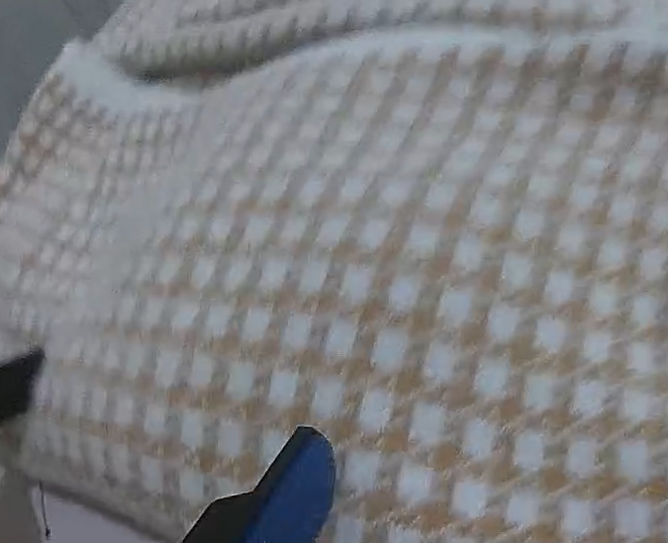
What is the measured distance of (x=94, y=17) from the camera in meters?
1.51

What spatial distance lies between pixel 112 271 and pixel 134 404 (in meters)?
0.06

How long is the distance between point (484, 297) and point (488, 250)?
13 millimetres

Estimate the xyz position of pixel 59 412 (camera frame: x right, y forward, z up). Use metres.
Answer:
(-0.093, 0.188, -0.043)

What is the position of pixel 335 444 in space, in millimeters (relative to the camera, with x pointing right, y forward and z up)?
(-1, 138, -39)

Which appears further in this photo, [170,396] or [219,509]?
[170,396]

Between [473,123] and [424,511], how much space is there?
0.354 ft

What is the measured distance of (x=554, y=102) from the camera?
173mm

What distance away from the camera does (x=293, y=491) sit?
10.4cm

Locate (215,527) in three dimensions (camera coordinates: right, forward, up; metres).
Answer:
(-0.020, 0.090, -0.038)

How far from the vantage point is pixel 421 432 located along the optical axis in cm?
13.4

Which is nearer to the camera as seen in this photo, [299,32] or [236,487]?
[236,487]

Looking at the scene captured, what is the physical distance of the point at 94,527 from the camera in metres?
0.19

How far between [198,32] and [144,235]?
126 millimetres

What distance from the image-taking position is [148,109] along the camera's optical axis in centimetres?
28.3

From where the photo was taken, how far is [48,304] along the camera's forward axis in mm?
232

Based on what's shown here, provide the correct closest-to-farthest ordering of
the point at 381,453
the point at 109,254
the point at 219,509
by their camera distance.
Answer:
the point at 219,509 < the point at 381,453 < the point at 109,254

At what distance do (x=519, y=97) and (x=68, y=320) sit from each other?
16.8 cm

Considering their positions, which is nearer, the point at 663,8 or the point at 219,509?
the point at 219,509

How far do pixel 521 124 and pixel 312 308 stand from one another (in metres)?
0.08

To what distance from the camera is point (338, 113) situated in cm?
19.2

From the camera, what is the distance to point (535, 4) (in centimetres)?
18.9

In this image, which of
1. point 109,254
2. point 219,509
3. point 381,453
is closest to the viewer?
point 219,509
